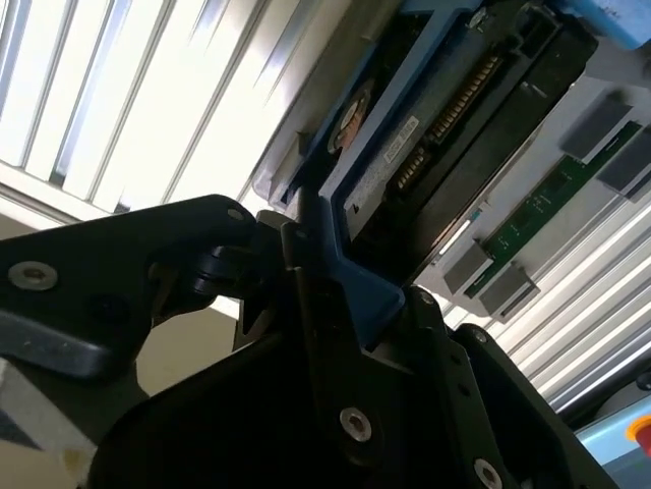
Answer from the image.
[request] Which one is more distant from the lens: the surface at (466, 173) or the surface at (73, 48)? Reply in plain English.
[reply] That would be the surface at (73, 48).
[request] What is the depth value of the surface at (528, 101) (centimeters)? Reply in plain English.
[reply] Roughly 9.7 centimetres from the viewpoint.
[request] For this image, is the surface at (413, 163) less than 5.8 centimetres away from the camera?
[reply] No
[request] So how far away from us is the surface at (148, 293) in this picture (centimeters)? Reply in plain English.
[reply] 7.5 centimetres, roughly.
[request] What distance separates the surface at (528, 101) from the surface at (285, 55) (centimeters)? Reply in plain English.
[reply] About 15.3 centimetres.
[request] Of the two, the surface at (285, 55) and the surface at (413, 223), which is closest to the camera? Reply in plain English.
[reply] The surface at (413, 223) is in front.
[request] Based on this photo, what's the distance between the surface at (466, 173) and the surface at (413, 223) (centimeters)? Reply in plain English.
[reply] Just about 1.9 centimetres.
